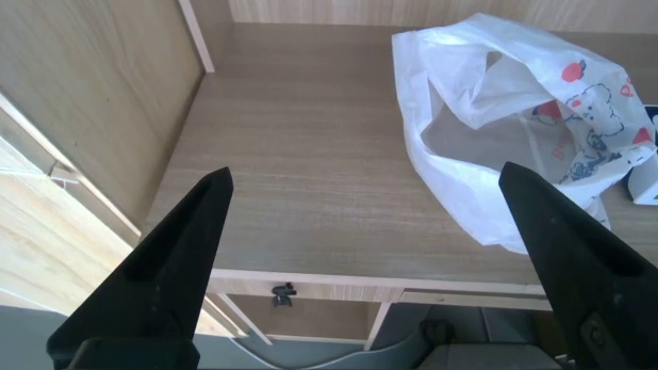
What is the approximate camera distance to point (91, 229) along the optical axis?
16.38 inches

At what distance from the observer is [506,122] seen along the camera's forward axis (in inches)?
19.50

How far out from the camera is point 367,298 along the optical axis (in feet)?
1.616

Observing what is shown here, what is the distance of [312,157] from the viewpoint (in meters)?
0.467

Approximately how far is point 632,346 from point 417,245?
0.330 m

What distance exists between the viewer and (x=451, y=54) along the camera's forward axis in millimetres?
431

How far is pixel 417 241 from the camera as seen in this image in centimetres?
39.8

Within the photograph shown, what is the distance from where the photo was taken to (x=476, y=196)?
1.049 ft

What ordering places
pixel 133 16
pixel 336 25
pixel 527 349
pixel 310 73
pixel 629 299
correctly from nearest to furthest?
1. pixel 629 299
2. pixel 133 16
3. pixel 310 73
4. pixel 336 25
5. pixel 527 349

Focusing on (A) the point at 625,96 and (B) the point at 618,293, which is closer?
(B) the point at 618,293

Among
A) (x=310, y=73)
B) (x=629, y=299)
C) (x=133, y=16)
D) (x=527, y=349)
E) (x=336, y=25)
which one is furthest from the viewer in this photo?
(x=527, y=349)

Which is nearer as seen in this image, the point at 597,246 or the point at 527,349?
the point at 597,246

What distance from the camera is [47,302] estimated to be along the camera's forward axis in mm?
825

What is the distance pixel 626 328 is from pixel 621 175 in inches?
13.24

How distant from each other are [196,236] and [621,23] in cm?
80.6

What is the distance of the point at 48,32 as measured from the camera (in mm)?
301

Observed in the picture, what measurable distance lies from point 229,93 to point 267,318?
593 millimetres

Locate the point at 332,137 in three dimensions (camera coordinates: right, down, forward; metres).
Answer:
(0.005, -0.065, 0.488)

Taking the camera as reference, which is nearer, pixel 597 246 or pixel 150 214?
pixel 597 246

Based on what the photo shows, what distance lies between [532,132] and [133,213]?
1.765ft

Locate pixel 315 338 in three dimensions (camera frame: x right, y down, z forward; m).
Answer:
(-0.035, 0.398, 0.906)

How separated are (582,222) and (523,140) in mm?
446

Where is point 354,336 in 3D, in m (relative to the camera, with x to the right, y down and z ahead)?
(0.064, 0.392, 0.904)
